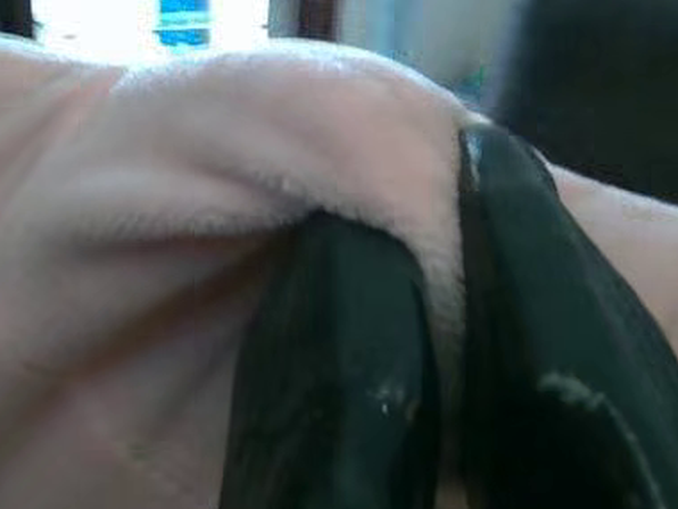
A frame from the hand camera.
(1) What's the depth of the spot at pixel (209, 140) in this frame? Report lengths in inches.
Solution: 3.1 inches
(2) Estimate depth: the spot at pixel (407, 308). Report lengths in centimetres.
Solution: 6.4 centimetres
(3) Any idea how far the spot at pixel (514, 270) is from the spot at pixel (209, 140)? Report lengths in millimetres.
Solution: 36 millimetres
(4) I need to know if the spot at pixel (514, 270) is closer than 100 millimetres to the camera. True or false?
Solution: true
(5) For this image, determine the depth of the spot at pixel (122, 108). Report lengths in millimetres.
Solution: 93 millimetres
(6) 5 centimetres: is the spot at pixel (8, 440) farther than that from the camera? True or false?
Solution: true
